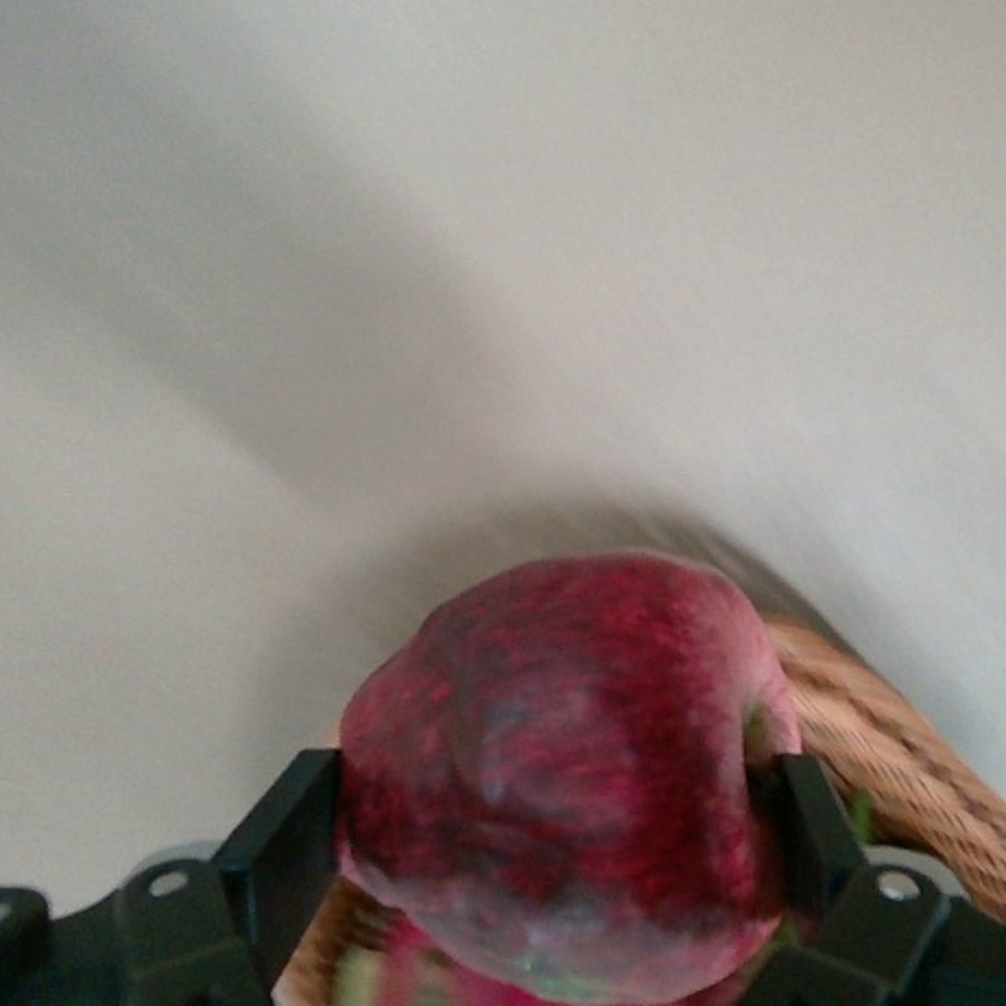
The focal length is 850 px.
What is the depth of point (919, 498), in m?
0.32
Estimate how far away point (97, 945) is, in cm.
10.4
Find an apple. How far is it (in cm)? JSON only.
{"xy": [553, 749], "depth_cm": 11.8}
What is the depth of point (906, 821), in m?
0.33
